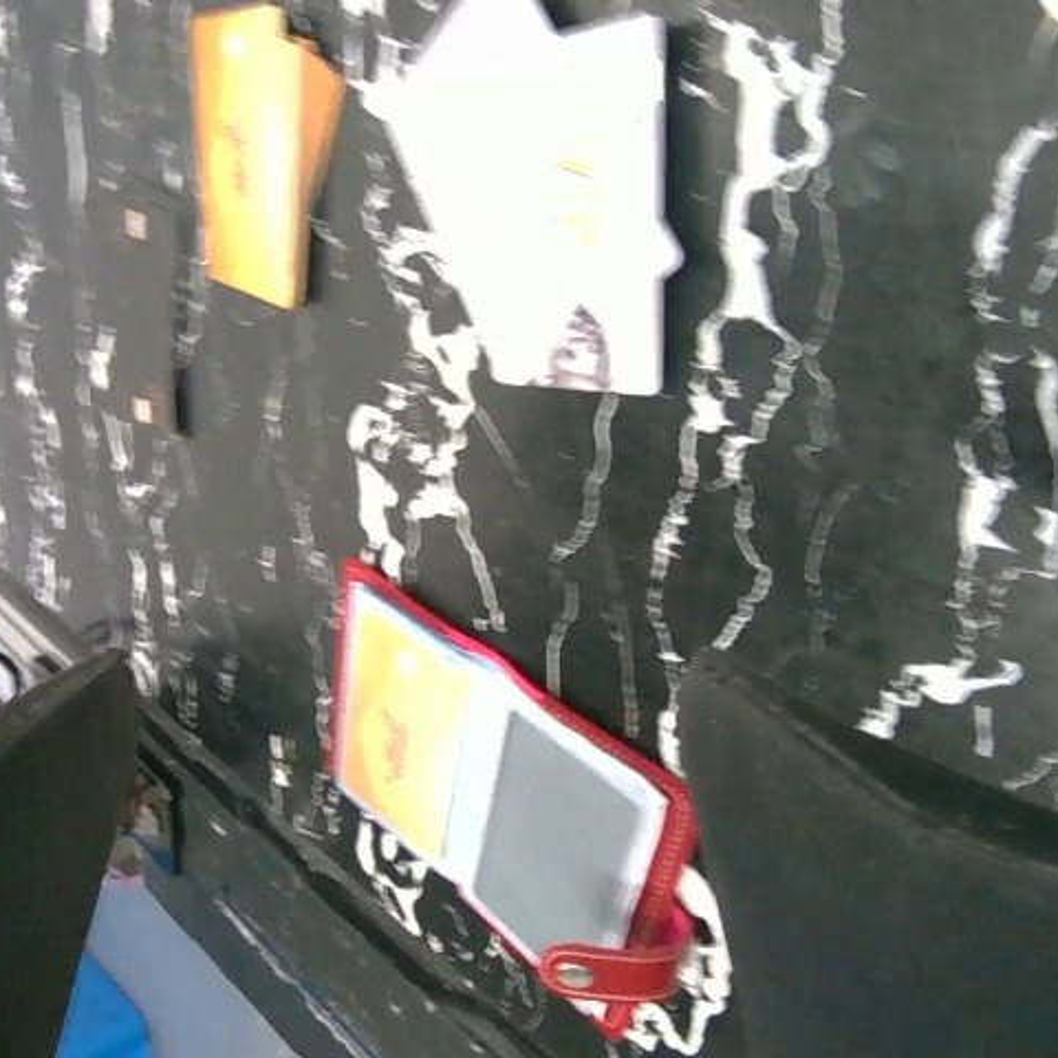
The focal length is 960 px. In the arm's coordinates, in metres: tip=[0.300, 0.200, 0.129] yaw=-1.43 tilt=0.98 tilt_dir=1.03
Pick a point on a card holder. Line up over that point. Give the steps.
Card holder: pixel (543, 816)
Spot straight below the gripper: (792, 510)
Gap right in the image ≈ -0.066 m
Gap up in the image ≈ -0.115 m
Image right, in the arm's axes = (cos(yaw), sin(yaw)) = (cos(-1.43), sin(-1.43)) = (0.140, -0.990)
Image up, in the arm's axes = (-sin(yaw), cos(yaw)) = (0.990, 0.140)
Move = gap right × image right + gap up × image up = -0.066 × (0.140, -0.990) + (-0.115) × (0.990, 0.140) = (-0.123, 0.049) m
Target = tip + move = (0.300, 0.200) + (-0.123, 0.049) = (0.177, 0.249) m
Length of the move = √((-0.123)² + 0.049²) = 0.132 m
Lined up to begin with (within 0.02 m)? 0.132 ≥ 0.02, so no
